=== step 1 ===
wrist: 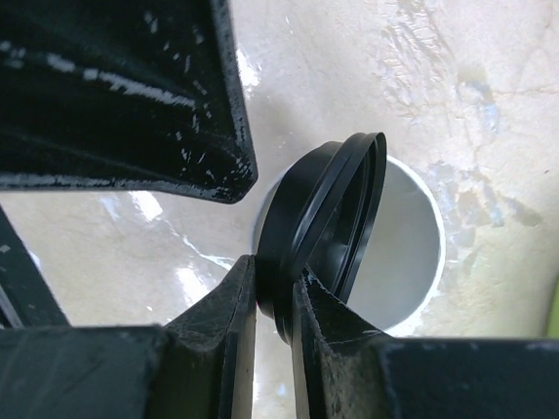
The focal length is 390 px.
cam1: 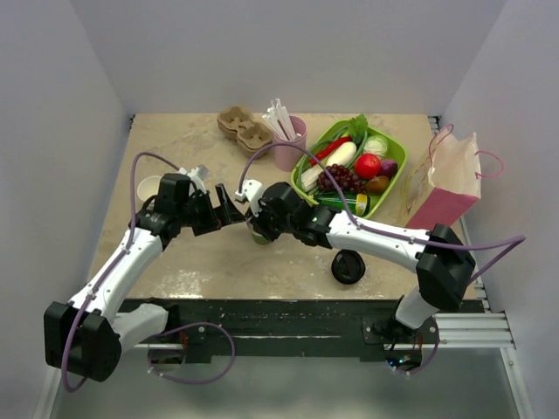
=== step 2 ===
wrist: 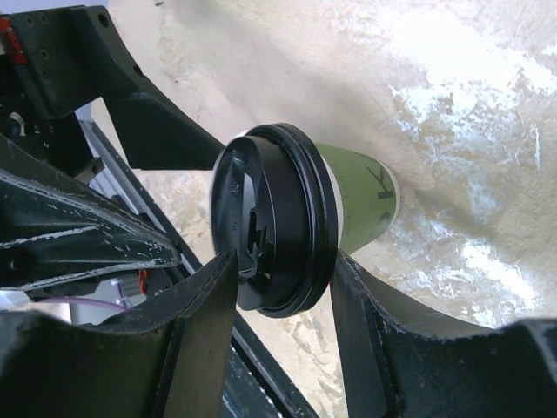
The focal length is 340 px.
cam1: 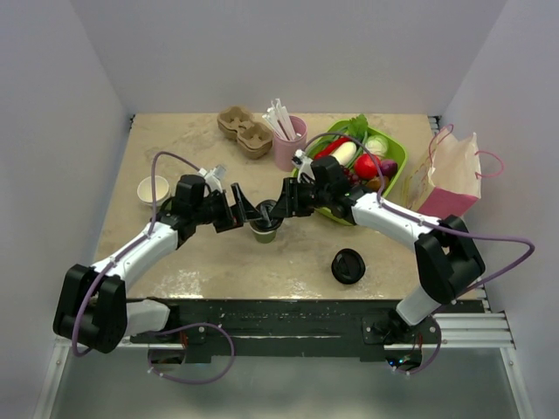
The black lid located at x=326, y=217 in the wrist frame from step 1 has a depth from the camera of 12.1 centimeters.
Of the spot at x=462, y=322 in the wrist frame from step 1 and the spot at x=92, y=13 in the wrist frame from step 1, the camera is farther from the spot at x=462, y=322 in the wrist frame from step 1.
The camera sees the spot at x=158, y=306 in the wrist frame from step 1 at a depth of 27.7 centimeters.
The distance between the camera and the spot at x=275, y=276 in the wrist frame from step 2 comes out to 13.8 centimeters.
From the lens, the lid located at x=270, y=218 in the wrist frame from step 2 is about 13.5 centimeters away.
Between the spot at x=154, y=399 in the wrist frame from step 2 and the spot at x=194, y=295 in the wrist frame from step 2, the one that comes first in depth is the spot at x=154, y=399 in the wrist frame from step 2.
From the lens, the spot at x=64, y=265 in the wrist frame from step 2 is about 15.5 centimeters away.
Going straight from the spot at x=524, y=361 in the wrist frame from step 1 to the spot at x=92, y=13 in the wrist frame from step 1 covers 7.5 centimeters.
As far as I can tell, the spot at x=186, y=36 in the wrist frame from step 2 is 38.4 centimeters from the camera.
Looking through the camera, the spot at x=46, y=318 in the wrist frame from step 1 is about 27.8 centimeters away.
